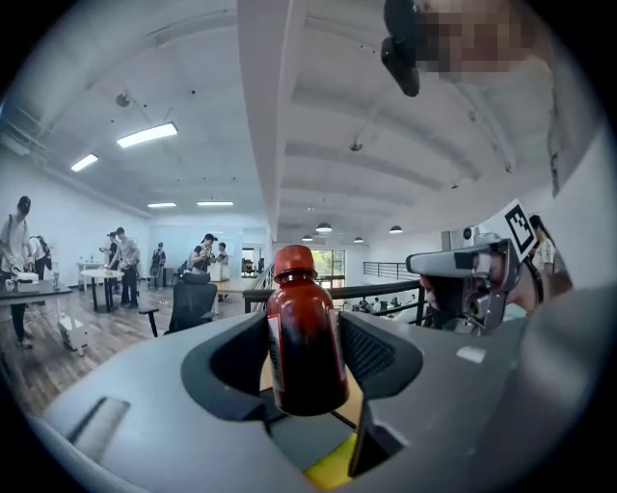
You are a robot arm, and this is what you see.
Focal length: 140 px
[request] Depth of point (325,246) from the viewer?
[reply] 7766 mm
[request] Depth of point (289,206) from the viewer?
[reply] 6183 mm
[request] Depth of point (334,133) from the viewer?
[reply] 2640 mm
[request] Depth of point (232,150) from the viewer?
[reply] 3012 mm
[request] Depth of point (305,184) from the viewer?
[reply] 4744 mm
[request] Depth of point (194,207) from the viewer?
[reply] 4973 mm
